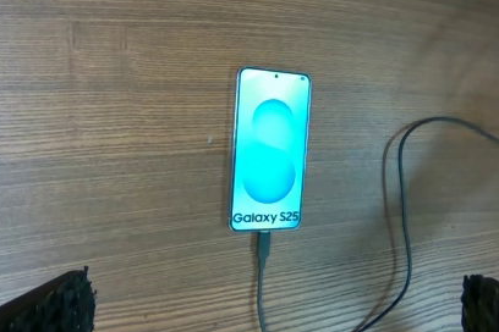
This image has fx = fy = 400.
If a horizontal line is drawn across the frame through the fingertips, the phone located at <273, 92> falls above it.
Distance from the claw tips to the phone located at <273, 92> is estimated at 0.275 m.
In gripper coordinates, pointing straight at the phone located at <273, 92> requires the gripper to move down.
